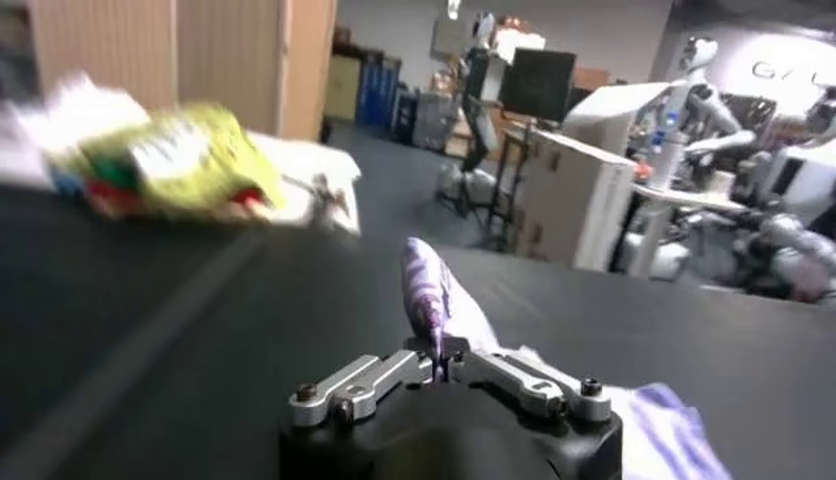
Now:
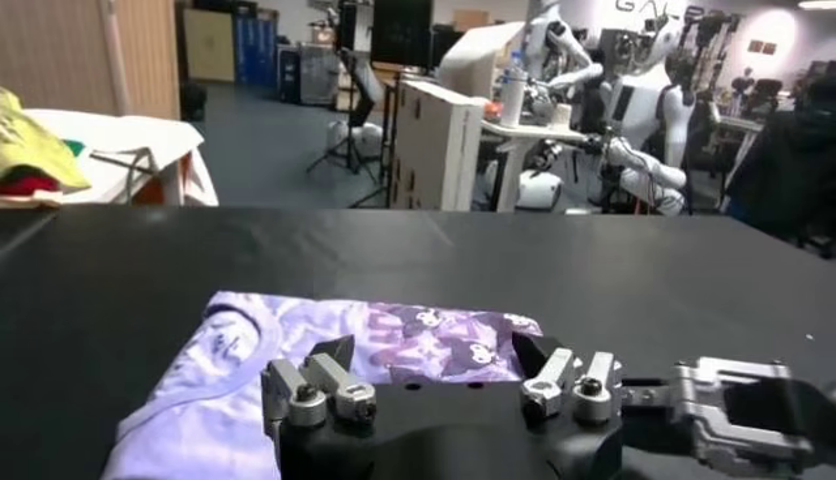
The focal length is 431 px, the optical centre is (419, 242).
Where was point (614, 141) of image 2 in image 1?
[780, 217]
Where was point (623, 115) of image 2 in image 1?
[786, 189]
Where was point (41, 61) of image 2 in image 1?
[221, 92]
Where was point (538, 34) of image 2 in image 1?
[679, 96]
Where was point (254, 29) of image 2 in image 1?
[378, 74]
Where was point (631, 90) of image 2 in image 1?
[800, 163]
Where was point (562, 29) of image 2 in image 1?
[708, 93]
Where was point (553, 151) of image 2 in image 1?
[688, 220]
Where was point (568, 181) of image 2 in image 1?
[692, 254]
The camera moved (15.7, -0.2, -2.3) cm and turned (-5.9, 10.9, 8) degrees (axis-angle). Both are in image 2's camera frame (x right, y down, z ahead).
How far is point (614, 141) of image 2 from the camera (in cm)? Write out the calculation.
In image 1: (780, 217)
Lens distortion: small
Corrected for the turn = (780, 217) rotated by (5.9, -10.9, -8) degrees = (654, 138)
Parallax in x = 654 - 614 = 40 px
Pixels from centre = 654 - 419 = 235 px
Depth = (focal length * move right - pixels from centre * move ahead) / parallax = (431 * 15.7 - 235 * (-2.3)) / 40 = (6766.7 - (-540.5)) / 40 = 7307.2 / 40 = 182.7 cm
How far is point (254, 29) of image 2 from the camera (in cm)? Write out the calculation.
In image 1: (378, 74)
Lens distortion: small
Corrected for the turn = (378, 74) rotated by (5.9, -10.9, -8) degrees = (260, 26)
Parallax in x = 260 - 254 = 6 px, too small to triangulate
Depth by eye ~ 693.0 cm
